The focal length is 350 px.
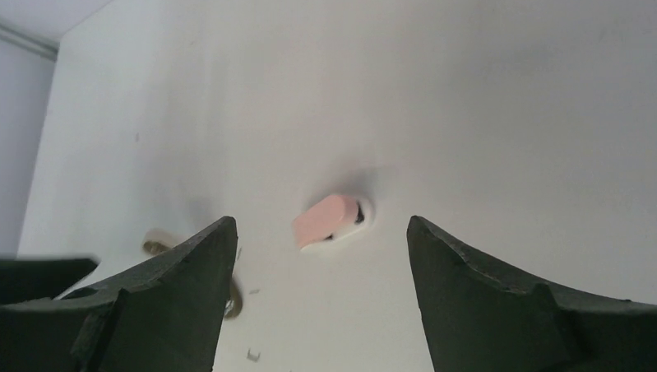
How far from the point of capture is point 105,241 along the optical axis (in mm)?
480

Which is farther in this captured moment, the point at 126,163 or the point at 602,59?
the point at 126,163

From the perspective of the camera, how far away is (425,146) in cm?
26.9

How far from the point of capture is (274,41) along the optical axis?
381 mm

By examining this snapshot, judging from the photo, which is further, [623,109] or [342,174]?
[342,174]

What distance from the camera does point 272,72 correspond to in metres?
0.373

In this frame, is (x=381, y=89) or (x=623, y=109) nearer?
(x=623, y=109)

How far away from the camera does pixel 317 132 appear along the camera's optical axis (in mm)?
325

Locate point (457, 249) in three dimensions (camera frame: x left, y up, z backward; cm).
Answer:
(-3.8, -1.9, -10.4)

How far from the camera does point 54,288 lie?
30.7 cm

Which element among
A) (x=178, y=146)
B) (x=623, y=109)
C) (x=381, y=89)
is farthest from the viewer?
(x=178, y=146)

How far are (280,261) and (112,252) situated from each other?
287 millimetres

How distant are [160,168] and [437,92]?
34.8 centimetres

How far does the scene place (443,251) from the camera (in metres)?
0.106

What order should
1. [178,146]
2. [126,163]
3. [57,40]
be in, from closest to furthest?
[178,146], [126,163], [57,40]

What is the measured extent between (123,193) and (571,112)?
0.509 meters

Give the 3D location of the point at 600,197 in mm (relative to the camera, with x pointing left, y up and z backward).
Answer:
(-160, -7, -207)

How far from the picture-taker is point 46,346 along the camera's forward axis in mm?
49

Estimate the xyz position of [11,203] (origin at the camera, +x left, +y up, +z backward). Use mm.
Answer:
(621, -35, -680)

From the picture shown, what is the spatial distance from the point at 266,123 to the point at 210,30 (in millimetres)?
181

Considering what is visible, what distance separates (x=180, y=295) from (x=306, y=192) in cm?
23.1

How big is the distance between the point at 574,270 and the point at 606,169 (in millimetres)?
62

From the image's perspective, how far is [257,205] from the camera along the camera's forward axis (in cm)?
34.7
